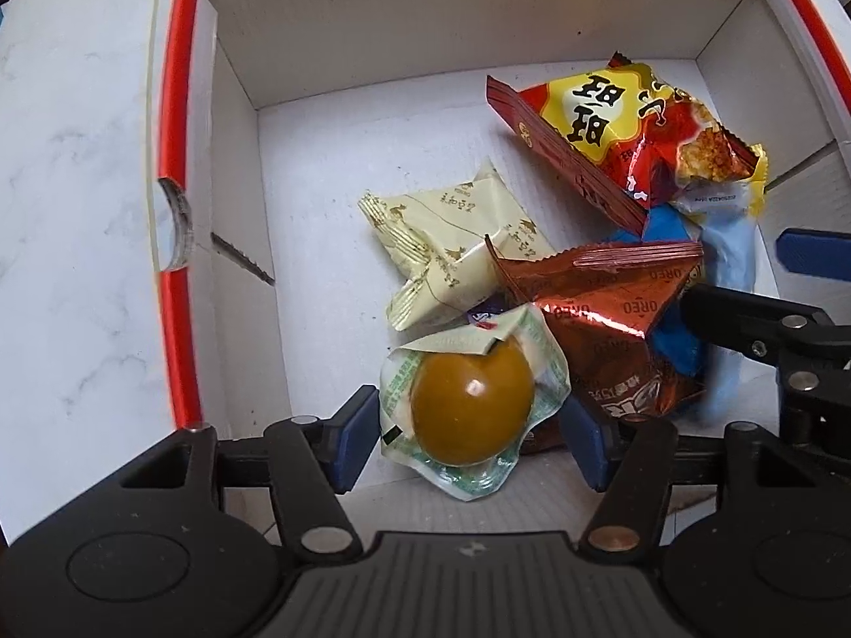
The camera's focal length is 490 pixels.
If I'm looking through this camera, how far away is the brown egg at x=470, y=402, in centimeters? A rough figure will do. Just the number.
14
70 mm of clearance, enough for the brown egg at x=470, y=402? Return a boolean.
True
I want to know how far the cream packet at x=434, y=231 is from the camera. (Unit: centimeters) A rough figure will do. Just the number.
20
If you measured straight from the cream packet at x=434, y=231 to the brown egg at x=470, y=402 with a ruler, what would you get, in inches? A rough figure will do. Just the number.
3
